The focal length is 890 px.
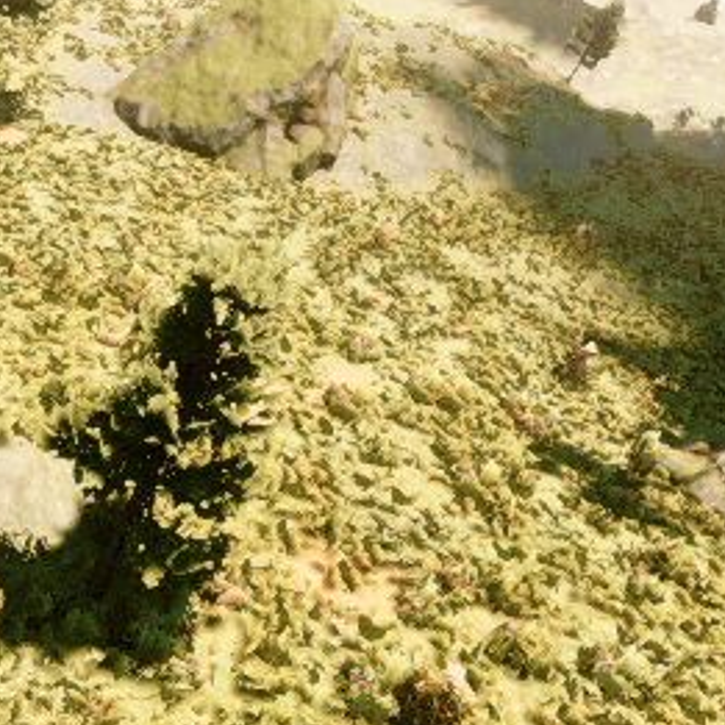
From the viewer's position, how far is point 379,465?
11360 mm

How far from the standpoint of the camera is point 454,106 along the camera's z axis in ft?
77.9

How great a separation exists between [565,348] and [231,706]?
36.2 ft

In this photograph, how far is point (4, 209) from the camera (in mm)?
15650

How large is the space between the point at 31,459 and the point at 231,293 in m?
3.36

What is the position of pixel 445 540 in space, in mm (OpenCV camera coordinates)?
(1006, 2100, 10606)

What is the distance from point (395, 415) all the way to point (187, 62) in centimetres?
1265

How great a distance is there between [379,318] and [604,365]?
4.34 metres

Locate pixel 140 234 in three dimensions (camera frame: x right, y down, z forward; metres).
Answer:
(-3.98, -2.33, 16.05)

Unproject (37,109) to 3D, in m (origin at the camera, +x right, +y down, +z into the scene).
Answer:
(-7.58, -5.95, 20.88)

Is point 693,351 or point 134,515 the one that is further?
point 693,351

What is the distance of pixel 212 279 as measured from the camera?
702 centimetres

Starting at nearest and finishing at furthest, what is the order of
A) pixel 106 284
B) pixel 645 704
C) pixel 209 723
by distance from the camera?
pixel 209 723 < pixel 645 704 < pixel 106 284

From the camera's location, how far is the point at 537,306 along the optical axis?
18.4 meters

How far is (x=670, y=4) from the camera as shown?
74.0m

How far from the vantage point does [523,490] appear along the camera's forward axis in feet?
38.7

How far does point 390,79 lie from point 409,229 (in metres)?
8.48

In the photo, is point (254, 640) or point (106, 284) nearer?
point (254, 640)

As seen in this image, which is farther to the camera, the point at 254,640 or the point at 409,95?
the point at 409,95

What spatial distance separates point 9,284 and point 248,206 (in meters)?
6.89

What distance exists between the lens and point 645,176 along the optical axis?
28.7 metres

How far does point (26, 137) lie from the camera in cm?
1944

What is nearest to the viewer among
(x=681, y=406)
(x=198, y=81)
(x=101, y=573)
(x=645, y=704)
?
(x=101, y=573)
